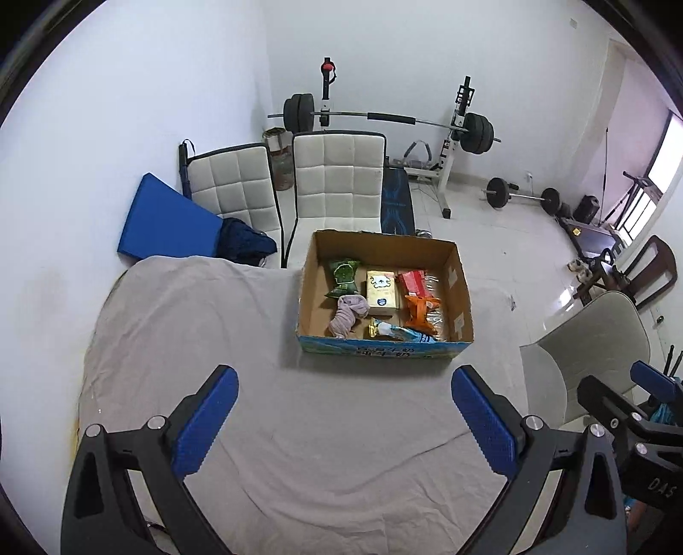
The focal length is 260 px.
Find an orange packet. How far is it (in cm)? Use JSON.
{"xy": [421, 310], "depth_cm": 51.4}
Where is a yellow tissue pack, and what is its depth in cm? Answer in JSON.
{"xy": [381, 288], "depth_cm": 56.1}
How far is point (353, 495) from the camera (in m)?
0.348
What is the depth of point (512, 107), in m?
1.434
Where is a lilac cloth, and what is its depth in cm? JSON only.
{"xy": [348, 314], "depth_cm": 51.4}
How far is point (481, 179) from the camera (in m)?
2.087
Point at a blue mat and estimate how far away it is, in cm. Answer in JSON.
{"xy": [167, 222], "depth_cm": 73.6}
